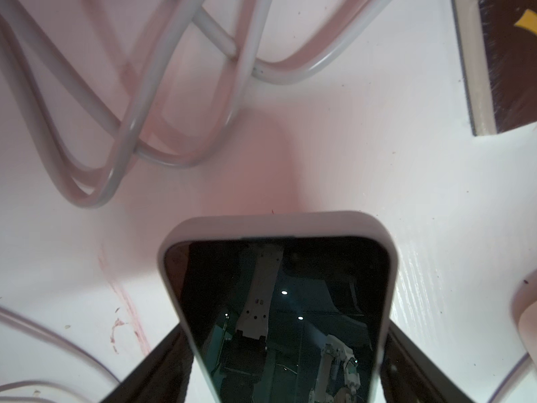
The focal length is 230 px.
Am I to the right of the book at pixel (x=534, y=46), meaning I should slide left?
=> no
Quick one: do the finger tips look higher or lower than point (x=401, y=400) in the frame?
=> higher
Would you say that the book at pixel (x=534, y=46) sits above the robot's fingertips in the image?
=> yes
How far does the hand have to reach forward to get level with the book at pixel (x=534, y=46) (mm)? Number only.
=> 51
